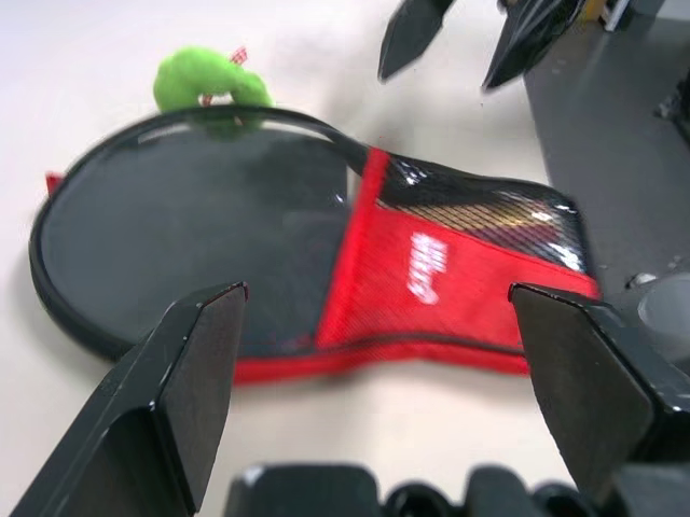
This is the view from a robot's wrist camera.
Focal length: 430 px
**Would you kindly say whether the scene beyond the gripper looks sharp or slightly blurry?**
Slightly blurry.

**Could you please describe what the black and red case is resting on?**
The black and red case is resting on a white surface.

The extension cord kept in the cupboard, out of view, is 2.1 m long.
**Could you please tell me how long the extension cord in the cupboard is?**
2.1 m

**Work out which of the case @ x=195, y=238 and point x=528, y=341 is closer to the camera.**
point x=528, y=341

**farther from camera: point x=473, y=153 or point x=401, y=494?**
point x=473, y=153

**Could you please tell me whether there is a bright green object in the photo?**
Yes, there is.

